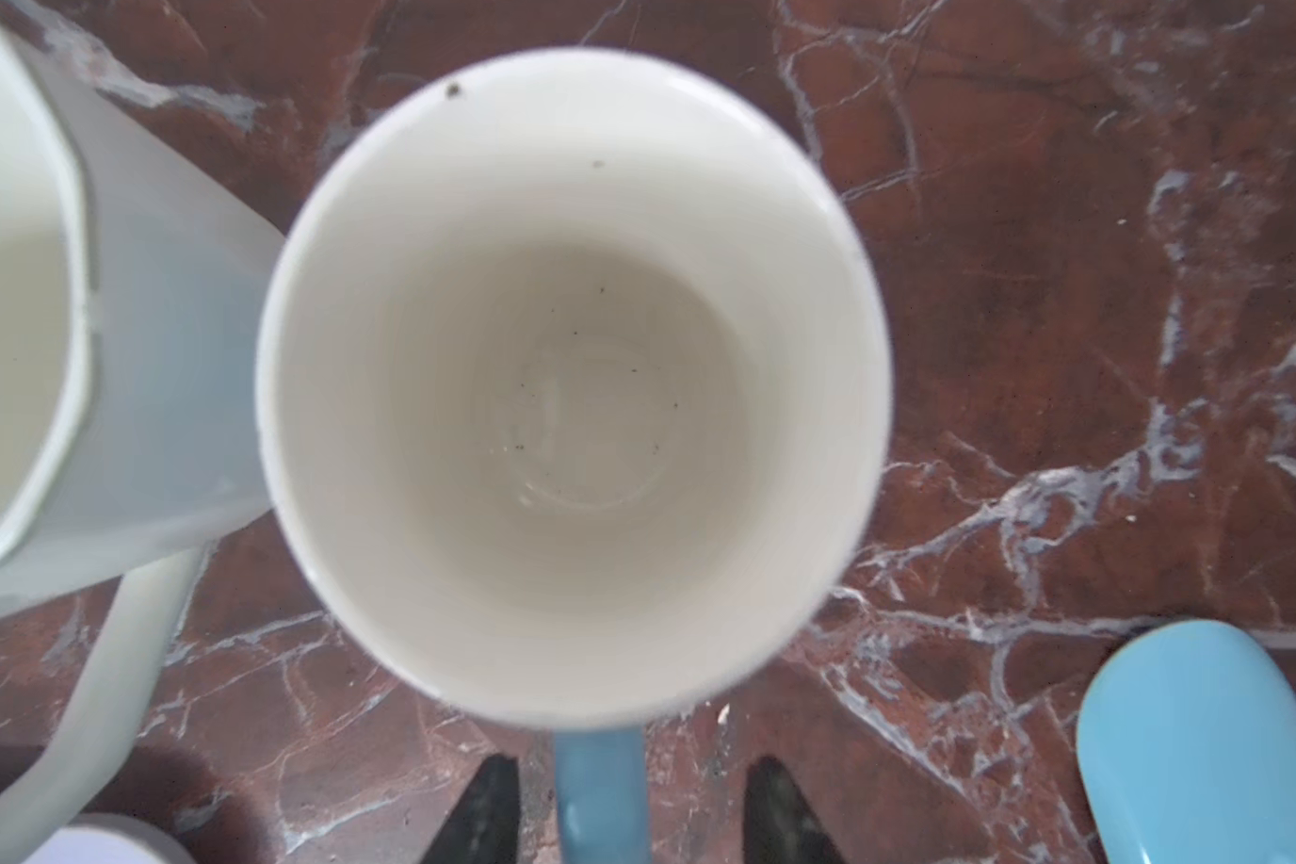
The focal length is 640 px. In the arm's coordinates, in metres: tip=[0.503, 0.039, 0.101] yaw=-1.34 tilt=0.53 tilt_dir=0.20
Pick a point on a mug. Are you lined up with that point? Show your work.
Mug: pixel (599, 454)
Going straight down, the gripper lands at: (615, 785)
Error right in the image ≈ -0.002 m
Error up in the image ≈ 0.047 m
Image right, in the arm's axes = (cos(yaw), sin(yaw)) = (cos(-1.34), sin(-1.34)) = (0.229, -0.973)
Image up, in the arm's axes = (-sin(yaw), cos(yaw)) = (0.973, 0.229)
Move = error right × image right + error up × image up = -0.002 × (0.229, -0.973) + 0.047 × (0.973, 0.229) = (0.045, 0.013) m
Target = tip + move = (0.503, 0.039) + (0.045, 0.013) = (0.548, 0.052) m
Length of the move = √(0.045² + 0.013²) = 0.047 m
Lined up (within 0.02 m)? 0.047 ≥ 0.02, so no
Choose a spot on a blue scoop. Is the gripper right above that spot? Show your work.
Blue scoop: pixel (1226, 831)
Going straight down, the gripper lands at: (615, 785)
Error right in the image ≈ 0.173 m
Error up in the image ≈ -0.051 m
Image right, in the arm's axes = (cos(yaw), sin(yaw)) = (cos(-1.34), sin(-1.34)) = (0.229, -0.973)
Image up, in the arm's axes = (-sin(yaw), cos(yaw)) = (0.973, 0.229)
Move = error right × image right + error up × image up = 0.173 × (0.229, -0.973) + (-0.051) × (0.973, 0.229) = (-0.010, -0.180) m
Target = tip + move = (0.503, 0.039) + (-0.010, -0.180) = (0.493, -0.141) m
Length of the move = √((-0.010)² + (-0.180)²) = 0.180 m
Lined up (within 0.02 m)? 0.180 ≥ 0.02, so no
